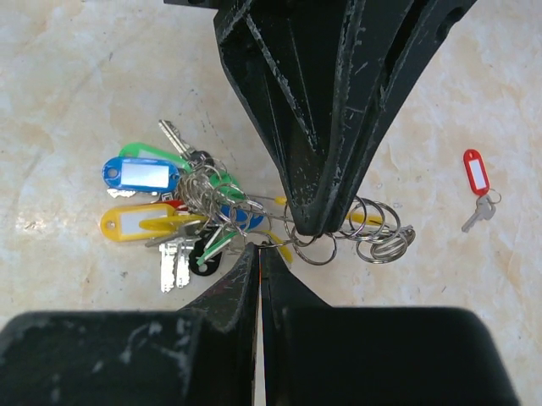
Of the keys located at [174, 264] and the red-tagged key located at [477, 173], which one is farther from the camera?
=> The red-tagged key
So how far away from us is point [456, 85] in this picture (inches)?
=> 13.5 inches
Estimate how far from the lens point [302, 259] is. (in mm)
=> 256 millimetres
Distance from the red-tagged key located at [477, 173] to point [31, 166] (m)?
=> 0.381 metres
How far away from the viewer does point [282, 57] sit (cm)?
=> 10.7 centimetres
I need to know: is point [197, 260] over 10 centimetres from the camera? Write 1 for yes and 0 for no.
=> 1
